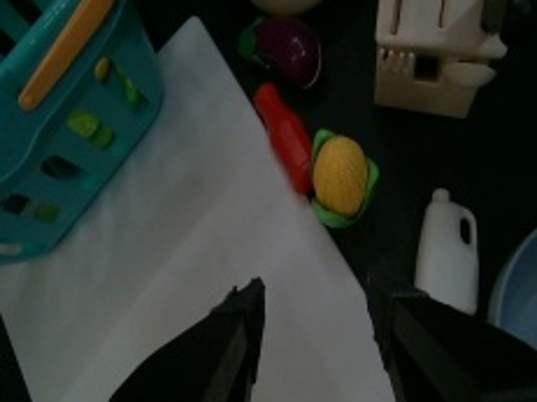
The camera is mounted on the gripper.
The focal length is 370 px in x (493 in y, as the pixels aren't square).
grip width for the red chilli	0.025 meters
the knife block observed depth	0.177 meters
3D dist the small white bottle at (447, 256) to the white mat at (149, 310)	0.215 meters
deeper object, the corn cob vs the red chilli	the red chilli
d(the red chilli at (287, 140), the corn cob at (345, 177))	0.062 meters
